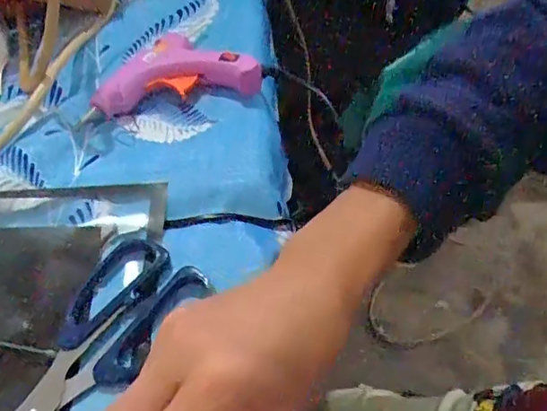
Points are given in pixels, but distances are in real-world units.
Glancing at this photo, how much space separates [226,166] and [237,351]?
0.184 metres

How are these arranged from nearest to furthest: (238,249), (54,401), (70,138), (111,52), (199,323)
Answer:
(199,323), (54,401), (238,249), (70,138), (111,52)

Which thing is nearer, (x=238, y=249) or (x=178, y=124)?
(x=238, y=249)

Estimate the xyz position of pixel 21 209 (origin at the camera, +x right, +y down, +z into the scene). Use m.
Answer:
(-0.162, 0.003, 0.326)

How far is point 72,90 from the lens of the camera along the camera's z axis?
432mm

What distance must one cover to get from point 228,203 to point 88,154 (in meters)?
0.120

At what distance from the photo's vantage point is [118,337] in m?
0.271

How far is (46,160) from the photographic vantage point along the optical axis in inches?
14.25

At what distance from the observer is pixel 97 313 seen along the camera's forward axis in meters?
0.282

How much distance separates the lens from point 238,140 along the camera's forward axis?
370mm

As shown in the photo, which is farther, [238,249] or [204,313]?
[238,249]

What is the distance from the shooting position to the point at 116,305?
0.284 meters

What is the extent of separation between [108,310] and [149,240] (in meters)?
0.050

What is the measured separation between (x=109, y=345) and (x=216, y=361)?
0.108 meters

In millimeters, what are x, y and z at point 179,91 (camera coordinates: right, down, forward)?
(-73, -89, 393)

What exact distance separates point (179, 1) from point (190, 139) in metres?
0.206

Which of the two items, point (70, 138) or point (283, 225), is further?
point (70, 138)

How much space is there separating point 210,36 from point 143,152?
0.495 feet

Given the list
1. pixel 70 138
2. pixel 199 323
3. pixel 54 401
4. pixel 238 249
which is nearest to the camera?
pixel 199 323

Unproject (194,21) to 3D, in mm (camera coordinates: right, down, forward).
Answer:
(-75, -173, 477)

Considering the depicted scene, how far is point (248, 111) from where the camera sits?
39.1cm

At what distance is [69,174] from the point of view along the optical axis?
0.358 m

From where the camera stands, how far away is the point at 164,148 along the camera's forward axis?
37.0 centimetres
